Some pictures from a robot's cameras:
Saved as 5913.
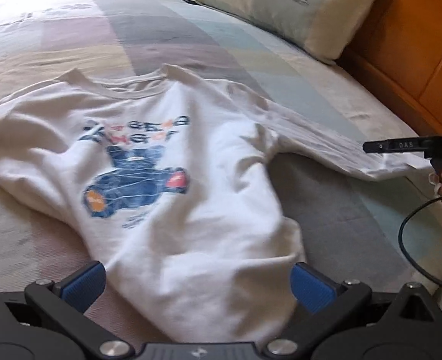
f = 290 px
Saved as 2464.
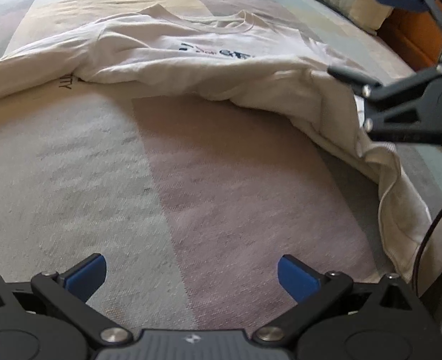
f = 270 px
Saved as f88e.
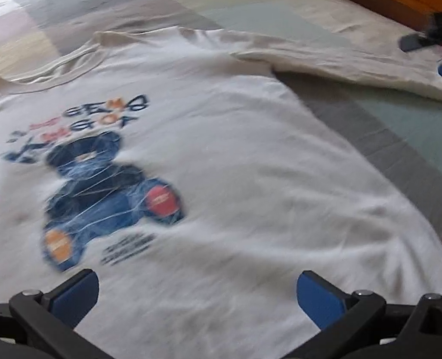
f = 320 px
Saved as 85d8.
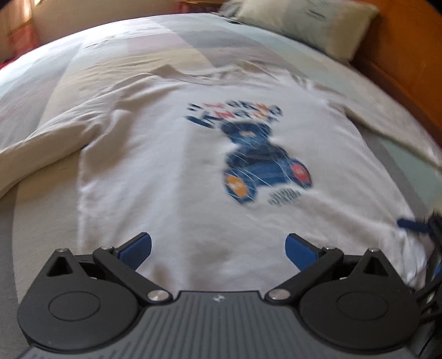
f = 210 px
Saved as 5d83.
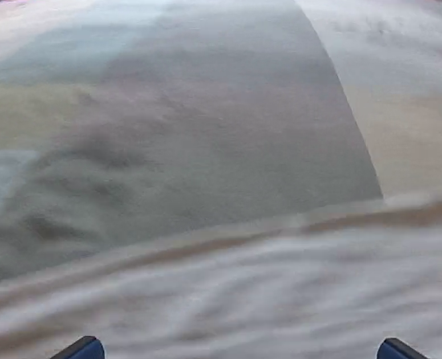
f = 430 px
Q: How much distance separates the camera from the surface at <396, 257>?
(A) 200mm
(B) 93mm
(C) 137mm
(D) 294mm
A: (A) 200mm
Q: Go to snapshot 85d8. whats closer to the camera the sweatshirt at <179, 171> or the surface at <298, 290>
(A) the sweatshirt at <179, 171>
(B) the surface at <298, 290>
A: (B) the surface at <298, 290>
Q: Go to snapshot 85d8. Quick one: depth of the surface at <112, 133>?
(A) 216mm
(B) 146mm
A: (A) 216mm
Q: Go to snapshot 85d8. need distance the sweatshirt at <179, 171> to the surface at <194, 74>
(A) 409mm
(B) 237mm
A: (B) 237mm
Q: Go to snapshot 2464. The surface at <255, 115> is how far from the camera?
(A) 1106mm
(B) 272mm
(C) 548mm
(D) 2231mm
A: (B) 272mm
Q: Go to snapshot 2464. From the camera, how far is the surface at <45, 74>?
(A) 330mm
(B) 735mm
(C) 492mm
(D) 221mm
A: (D) 221mm
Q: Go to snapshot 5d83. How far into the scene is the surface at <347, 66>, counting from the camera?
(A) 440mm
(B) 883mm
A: (A) 440mm
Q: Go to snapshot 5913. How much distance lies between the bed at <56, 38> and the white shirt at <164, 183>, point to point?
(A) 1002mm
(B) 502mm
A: (B) 502mm
